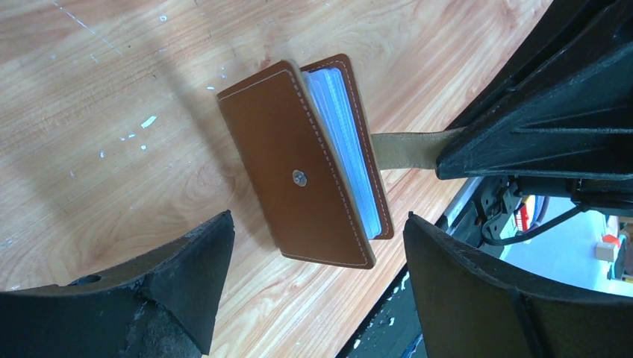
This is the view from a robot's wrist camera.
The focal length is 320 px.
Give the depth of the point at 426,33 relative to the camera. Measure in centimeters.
29.7
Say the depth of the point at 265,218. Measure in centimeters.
20.5
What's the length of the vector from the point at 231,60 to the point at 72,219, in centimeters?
11.5
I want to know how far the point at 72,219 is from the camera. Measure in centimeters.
14.6
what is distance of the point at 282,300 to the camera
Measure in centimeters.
21.6
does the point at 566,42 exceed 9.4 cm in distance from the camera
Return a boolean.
True
